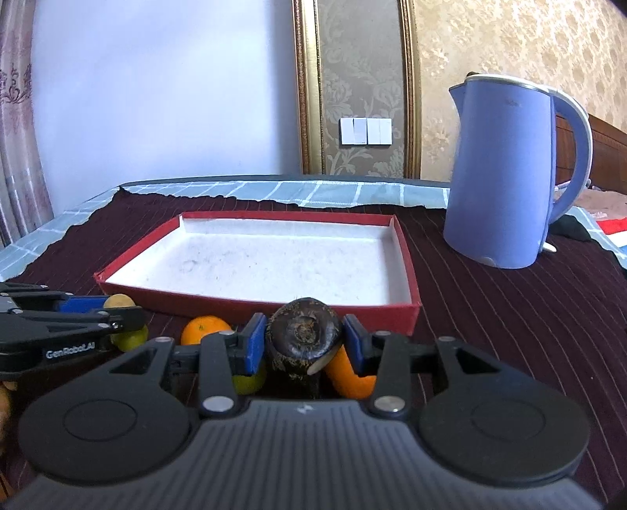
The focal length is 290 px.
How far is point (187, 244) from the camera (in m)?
0.398
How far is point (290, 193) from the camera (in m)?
0.598
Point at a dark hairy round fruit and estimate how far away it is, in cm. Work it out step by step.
Pixel: (303, 330)
Edge pixels: (271, 317), (331, 358)
Span in the image = √((331 - 271)² + (358 - 317)²) = 73 px
Real span ≈ 3.3 cm
Distance from the camera = focal length · real span / span in the image = 290 · 3.3 / 73 = 13.1 cm
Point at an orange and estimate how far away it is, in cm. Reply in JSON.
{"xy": [192, 328], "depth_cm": 20.5}
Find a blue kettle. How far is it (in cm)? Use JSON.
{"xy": [501, 209], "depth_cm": 28.2}
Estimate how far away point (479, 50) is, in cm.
78.4
